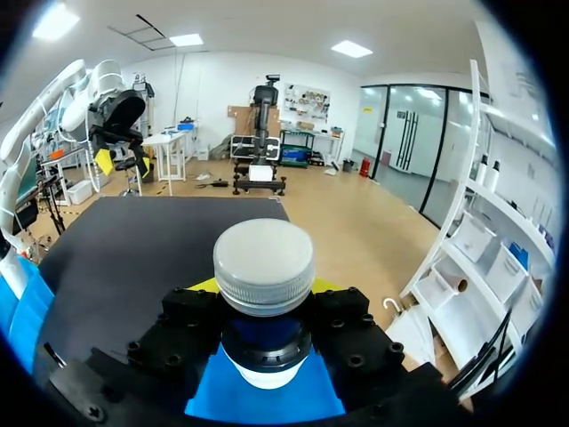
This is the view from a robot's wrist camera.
Which object lies further away from the lens, point (x=251, y=136) or point (x=284, y=122)? Answer in a sentence. Checking point (x=251, y=136) against point (x=284, y=122), the farther from the camera turns out to be point (x=284, y=122).
Which object lies further away from the lens, point (x=232, y=174) or point (x=210, y=116)? Answer in a sentence. Checking point (x=232, y=174) against point (x=210, y=116), the farther from the camera turns out to be point (x=210, y=116).
Which object lies further away from the lens, point (x=297, y=182) or point (x=138, y=191)? Answer in a sentence. Checking point (x=297, y=182) against point (x=138, y=191), the farther from the camera turns out to be point (x=297, y=182).
Estimate how far from the lens point (x=223, y=187) is. Answer in a sentence. Measured from the camera, point (x=223, y=187) is 8.3 feet away.
What is the Euclidean distance between point (x=210, y=116) and point (x=232, y=174)? Answer in a sentence. The segment joining point (x=210, y=116) and point (x=232, y=174) has a length of 5.5 feet.
How far is point (x=251, y=136) to point (x=223, y=187)? Tell me briefly. Straight-line distance, point (x=251, y=136) to point (x=223, y=187): 4.4 feet.
Find the distance between point (x=297, y=182) and point (x=284, y=122). Answer in a sentence. The distance separating point (x=297, y=182) and point (x=284, y=122) is roughly 5.9 feet.
